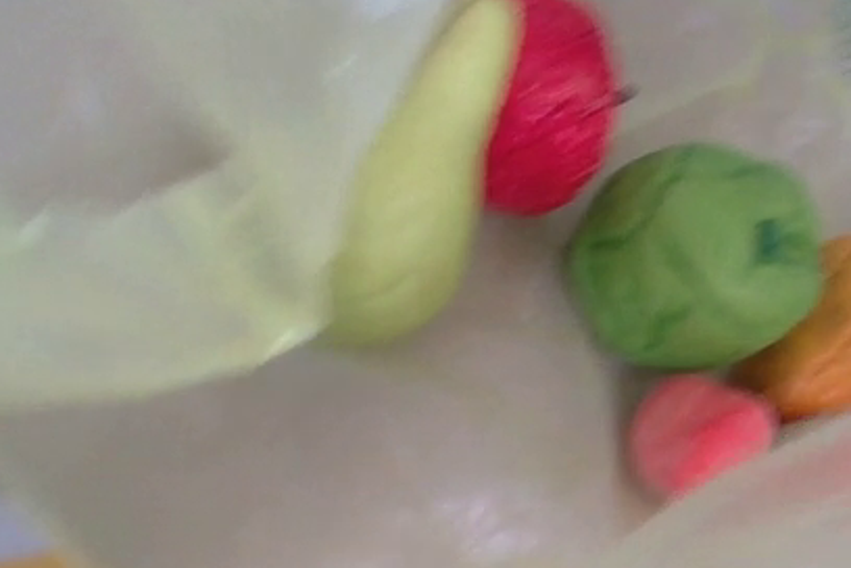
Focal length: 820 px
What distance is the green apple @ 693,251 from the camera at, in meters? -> about 0.226 m
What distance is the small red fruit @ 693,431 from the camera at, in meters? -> about 0.242 m
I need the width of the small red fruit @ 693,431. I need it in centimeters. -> about 4.4 cm
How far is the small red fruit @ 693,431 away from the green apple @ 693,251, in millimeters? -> about 53 mm
